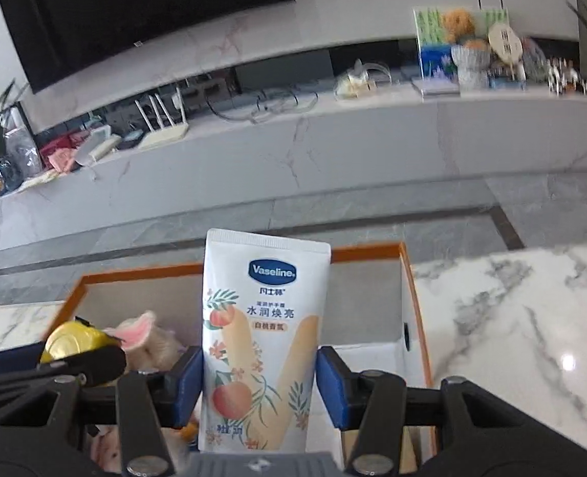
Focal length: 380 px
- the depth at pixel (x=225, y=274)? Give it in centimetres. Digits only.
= 14.5
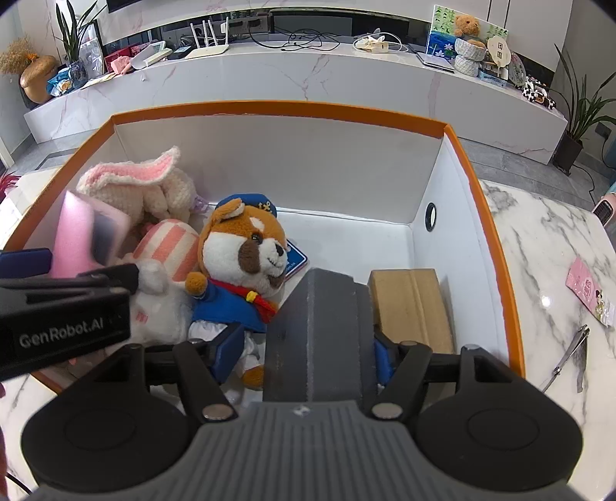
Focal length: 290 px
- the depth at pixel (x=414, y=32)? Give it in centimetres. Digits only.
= 100.5
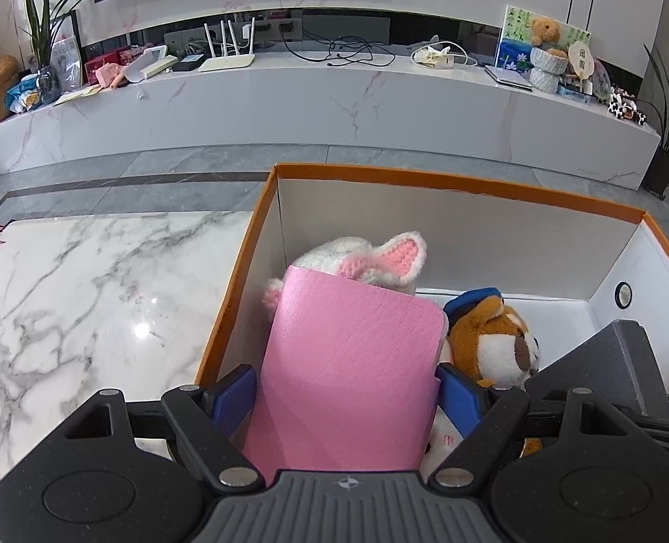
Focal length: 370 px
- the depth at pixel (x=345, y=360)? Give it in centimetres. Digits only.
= 13.4
